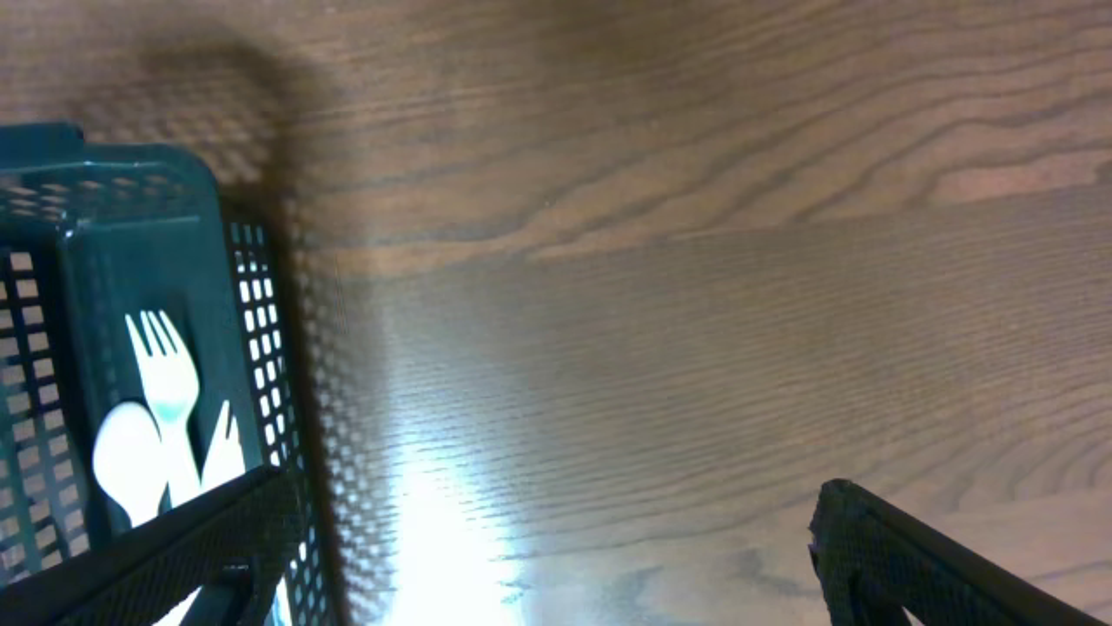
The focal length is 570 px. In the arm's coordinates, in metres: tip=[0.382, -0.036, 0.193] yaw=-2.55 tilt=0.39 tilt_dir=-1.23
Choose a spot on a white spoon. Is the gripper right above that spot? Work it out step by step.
White spoon: pixel (129, 461)
Where the gripper would land: (513, 355)
Gap right in the image ≈ -0.188 m
Gap up in the image ≈ -0.050 m
Image right, in the arm's axes = (cos(yaw), sin(yaw)) = (cos(-2.55), sin(-2.55)) = (-0.830, -0.558)
Image up, in the arm's axes = (-sin(yaw), cos(yaw)) = (0.558, -0.830)
Move = gap right × image right + gap up × image up = -0.188 × (-0.830, -0.558) + (-0.050) × (0.558, -0.830) = (0.128, 0.146) m
Goal = tip + move = (0.382, -0.036) + (0.128, 0.146) = (0.510, 0.110) m
Length of the move = √(0.128² + 0.146²) = 0.194 m
Lined up (within 0.02 m)? 0.194 ≥ 0.02, so no
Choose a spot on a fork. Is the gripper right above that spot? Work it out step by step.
Fork: pixel (167, 372)
Where the gripper would land: (513, 355)
Gap right in the image ≈ -0.171 m
Gap up in the image ≈ -0.007 m
Image right, in the arm's axes = (cos(yaw), sin(yaw)) = (cos(-2.55), sin(-2.55)) = (-0.830, -0.558)
Image up, in the arm's axes = (-sin(yaw), cos(yaw)) = (0.558, -0.830)
Move = gap right × image right + gap up × image up = -0.171 × (-0.830, -0.558) + (-0.007) × (0.558, -0.830) = (0.138, 0.101) m
Goal = tip + move = (0.382, -0.036) + (0.138, 0.101) = (0.520, 0.065) m
Length of the move = √(0.138² + 0.101²) = 0.171 m
Lined up (within 0.02 m)? 0.171 ≥ 0.02, so no
